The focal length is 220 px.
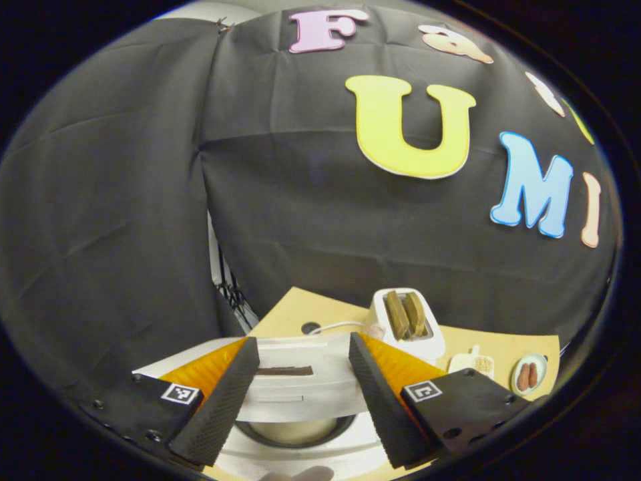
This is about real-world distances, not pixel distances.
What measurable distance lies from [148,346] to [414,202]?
97.4 cm

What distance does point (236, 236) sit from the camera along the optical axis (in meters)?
0.645

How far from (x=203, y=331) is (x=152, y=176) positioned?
0.721 meters

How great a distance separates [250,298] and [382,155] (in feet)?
2.285

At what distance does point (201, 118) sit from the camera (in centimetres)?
50.2

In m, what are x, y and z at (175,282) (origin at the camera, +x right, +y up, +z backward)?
(-0.493, -0.163, -0.595)

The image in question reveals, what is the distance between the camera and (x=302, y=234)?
1.896 ft

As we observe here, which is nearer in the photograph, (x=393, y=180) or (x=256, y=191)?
(x=393, y=180)

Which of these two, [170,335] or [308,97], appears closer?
[308,97]

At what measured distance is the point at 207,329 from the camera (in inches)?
30.04

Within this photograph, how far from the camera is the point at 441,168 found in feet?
1.333

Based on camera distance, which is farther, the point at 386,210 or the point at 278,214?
the point at 278,214

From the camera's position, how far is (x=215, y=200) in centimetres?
61.0

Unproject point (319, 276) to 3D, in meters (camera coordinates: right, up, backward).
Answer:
(-0.002, -0.121, -0.617)

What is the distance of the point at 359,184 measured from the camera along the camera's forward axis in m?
0.484

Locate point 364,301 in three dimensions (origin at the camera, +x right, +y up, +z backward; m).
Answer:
(0.135, -0.209, -0.614)

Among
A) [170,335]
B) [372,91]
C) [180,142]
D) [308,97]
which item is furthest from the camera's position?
[170,335]

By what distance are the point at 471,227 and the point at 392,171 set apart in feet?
0.825

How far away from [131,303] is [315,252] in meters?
0.603

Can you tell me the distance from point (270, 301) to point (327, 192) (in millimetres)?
478

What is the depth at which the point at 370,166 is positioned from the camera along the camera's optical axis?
1.504 ft

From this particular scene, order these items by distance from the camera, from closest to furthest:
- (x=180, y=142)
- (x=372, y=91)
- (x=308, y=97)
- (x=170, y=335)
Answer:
(x=372, y=91)
(x=308, y=97)
(x=180, y=142)
(x=170, y=335)

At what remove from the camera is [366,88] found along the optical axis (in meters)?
0.377
